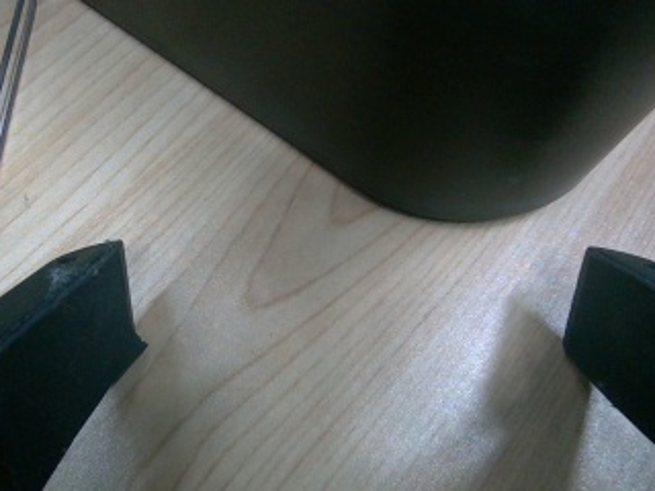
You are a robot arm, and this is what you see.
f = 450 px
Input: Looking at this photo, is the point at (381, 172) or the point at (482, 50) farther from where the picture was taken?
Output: The point at (381, 172).
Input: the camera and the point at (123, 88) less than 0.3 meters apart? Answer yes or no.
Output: Yes.
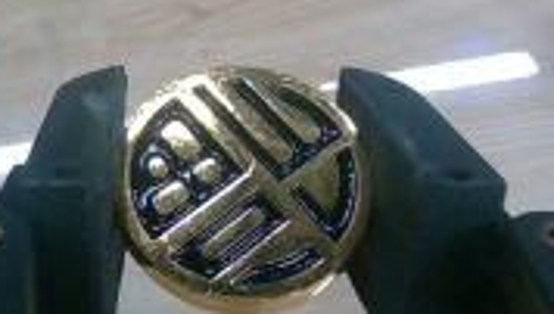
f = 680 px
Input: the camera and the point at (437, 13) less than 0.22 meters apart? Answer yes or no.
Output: No.
